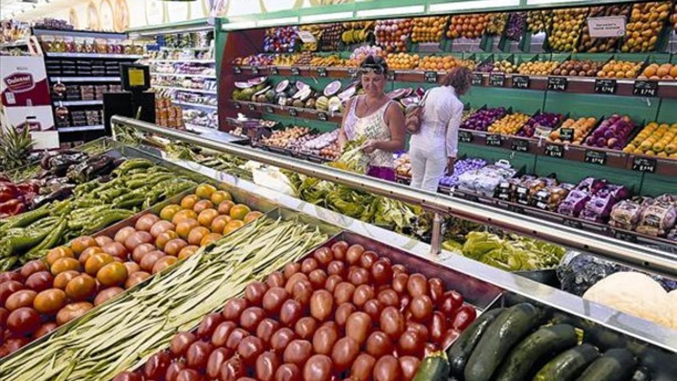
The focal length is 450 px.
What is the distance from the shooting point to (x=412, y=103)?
540 centimetres

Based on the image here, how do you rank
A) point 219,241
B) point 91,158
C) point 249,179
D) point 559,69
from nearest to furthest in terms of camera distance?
point 219,241 → point 249,179 → point 91,158 → point 559,69

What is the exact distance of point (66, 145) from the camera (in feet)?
23.7

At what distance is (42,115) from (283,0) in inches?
177

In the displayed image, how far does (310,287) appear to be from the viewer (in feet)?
5.12

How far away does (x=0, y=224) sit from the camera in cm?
262

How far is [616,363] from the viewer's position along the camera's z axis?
3.36 ft

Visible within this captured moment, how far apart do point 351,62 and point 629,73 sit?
3.38m

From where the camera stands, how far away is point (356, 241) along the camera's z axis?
1812 millimetres

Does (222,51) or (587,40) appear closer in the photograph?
(587,40)

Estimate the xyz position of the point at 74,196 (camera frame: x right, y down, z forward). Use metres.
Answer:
(-1.69, 0.04, 2.91)

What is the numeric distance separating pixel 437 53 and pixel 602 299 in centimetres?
454

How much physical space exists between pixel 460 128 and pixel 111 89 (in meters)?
6.01

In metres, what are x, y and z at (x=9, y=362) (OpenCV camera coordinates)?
(-1.12, 0.58, 1.55)

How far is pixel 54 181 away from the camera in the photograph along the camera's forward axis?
330 cm

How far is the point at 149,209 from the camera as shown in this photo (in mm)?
2396

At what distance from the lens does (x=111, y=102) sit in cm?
500

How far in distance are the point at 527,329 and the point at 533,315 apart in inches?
2.1

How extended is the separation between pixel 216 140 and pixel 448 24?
3.83 metres

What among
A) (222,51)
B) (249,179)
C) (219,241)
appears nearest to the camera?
(219,241)

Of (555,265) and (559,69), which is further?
(559,69)

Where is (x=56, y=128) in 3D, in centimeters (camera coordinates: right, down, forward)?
(-433, -95, 698)

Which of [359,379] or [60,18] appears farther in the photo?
[60,18]
